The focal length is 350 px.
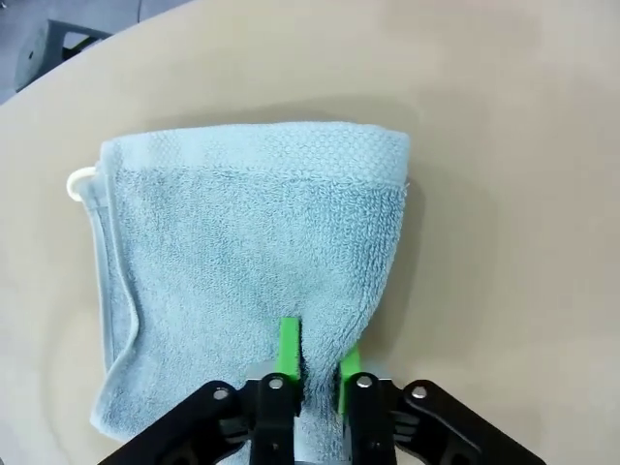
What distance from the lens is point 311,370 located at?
129 millimetres

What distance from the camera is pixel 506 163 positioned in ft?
0.44

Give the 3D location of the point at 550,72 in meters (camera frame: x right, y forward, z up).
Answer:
(0.111, 0.122, 0.078)

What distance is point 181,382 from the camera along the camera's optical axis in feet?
0.53

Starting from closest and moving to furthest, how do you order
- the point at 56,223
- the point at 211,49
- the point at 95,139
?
the point at 211,49
the point at 95,139
the point at 56,223

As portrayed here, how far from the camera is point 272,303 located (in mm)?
147

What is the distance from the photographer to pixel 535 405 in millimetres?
138

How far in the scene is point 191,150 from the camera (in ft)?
0.48

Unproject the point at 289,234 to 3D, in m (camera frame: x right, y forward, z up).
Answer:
(-0.009, 0.137, 0.002)

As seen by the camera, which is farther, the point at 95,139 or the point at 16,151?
the point at 16,151

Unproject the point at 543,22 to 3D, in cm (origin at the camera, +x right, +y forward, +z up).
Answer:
(11.2, 11.8, 10.5)

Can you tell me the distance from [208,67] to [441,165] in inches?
5.13

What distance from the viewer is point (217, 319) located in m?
0.16

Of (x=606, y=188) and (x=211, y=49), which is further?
(x=211, y=49)

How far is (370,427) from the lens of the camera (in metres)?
0.08

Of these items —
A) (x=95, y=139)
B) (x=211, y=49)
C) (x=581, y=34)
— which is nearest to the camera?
(x=581, y=34)

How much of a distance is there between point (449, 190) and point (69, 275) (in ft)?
0.85

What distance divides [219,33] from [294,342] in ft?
0.54

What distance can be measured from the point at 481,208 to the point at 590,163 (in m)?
0.06

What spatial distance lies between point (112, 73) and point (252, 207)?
15.5 centimetres

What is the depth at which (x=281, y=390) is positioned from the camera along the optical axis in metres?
0.10

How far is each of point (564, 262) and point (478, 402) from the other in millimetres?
79

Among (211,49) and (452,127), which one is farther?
(211,49)
